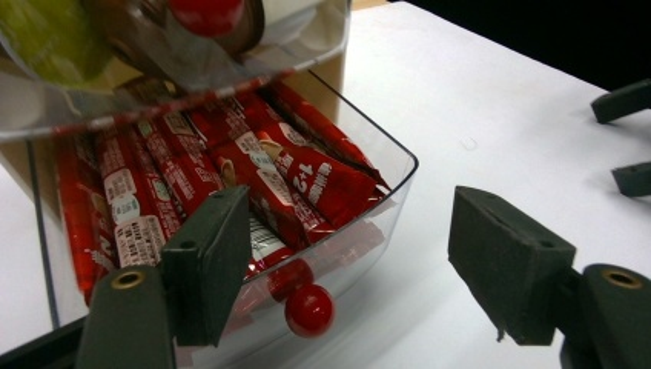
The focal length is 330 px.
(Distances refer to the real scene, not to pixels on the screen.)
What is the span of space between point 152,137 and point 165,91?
51 millimetres

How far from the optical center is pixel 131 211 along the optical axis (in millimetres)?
122

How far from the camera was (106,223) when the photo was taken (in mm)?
119

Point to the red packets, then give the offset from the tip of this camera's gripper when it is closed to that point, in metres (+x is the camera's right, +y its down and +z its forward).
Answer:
(300, 172), offset (-0.020, -0.012, 0.027)

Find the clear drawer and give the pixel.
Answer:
(384, 165)

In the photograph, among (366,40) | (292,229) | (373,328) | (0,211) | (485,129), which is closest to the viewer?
(292,229)

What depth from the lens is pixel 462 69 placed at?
35.3cm

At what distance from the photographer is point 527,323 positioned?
0.07 m

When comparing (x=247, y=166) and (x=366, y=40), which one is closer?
(x=247, y=166)

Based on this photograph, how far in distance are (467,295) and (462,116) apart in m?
0.17

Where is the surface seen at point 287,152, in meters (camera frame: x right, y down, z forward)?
(-0.016, -0.014, 0.145)

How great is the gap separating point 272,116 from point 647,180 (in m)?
0.24

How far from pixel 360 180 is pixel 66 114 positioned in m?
0.10

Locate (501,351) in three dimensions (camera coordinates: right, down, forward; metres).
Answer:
(0.084, 0.080, 0.158)

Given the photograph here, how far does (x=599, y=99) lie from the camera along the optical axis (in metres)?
0.28

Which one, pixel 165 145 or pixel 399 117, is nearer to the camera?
pixel 165 145

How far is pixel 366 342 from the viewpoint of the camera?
0.521 ft

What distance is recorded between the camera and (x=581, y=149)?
0.27 m

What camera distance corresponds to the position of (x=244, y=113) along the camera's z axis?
0.16 metres
